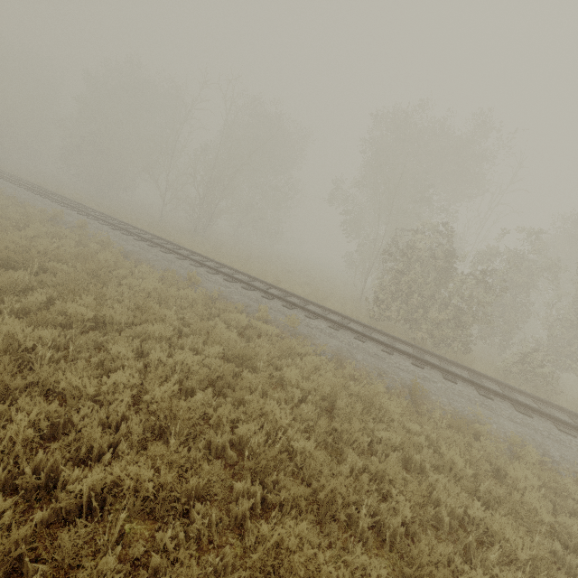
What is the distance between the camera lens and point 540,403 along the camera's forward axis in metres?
9.58

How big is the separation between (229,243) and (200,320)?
22816 mm

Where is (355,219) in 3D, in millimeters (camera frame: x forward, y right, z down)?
(26312, 6044, -6290)

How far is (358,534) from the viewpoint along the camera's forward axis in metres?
3.71

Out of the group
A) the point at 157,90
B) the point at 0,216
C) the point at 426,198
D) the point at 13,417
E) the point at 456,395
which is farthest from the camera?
the point at 157,90

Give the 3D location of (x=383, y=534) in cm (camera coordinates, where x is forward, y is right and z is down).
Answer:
(388, 127, 329)

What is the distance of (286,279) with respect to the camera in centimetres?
2028

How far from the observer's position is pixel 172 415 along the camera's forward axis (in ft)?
13.9

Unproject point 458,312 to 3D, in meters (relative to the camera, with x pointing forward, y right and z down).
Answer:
(12.80, 7.50, 1.06)

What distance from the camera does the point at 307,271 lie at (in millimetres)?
27203

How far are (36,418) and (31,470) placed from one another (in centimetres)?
54

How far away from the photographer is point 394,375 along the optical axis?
8.48 meters

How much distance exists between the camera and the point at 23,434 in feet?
10.2

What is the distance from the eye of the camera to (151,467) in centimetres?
335

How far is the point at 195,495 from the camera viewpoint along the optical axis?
353 cm

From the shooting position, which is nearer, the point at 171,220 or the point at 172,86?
the point at 171,220

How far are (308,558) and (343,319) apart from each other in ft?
31.5

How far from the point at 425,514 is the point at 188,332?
20.1 ft

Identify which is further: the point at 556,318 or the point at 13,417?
the point at 556,318

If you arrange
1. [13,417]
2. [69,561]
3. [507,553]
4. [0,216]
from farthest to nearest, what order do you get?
1. [0,216]
2. [507,553]
3. [13,417]
4. [69,561]

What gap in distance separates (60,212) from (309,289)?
46.6 feet

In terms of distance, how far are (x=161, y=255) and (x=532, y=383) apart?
57.0ft

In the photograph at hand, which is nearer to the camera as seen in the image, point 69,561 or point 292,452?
point 69,561
